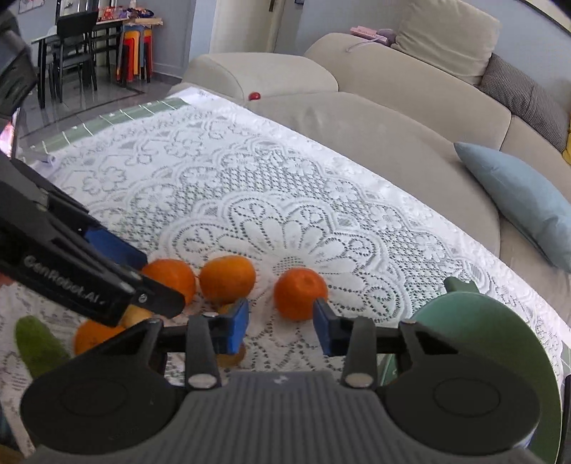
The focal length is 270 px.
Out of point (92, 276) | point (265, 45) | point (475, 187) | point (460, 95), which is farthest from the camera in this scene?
point (265, 45)

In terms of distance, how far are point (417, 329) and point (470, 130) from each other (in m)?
1.104

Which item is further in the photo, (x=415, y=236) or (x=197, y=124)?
(x=197, y=124)

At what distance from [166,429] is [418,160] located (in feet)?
2.047

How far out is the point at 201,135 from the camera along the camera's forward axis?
0.422 m

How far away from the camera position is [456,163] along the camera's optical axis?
570 millimetres

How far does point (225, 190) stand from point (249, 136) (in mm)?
175

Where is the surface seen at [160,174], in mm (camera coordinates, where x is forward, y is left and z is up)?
(321, 160, 88)

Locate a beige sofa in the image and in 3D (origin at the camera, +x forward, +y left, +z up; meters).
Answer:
(374, 118), at (0.677, -0.267, 0.350)

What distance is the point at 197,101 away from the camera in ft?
1.806

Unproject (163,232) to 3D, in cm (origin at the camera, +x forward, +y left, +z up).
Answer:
(25.3, 11.9, 0.8)

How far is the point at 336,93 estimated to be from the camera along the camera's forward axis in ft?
2.835

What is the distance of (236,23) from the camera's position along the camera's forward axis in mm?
1855

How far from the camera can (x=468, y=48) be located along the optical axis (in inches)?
27.37

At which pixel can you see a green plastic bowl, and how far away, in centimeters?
(500,335), 15.5 centimeters

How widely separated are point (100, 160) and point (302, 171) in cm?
31.3

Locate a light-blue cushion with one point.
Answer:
(517, 200)

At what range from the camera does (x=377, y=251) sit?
0.964 ft

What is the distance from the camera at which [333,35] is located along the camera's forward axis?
99.7cm

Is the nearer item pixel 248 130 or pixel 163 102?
pixel 248 130
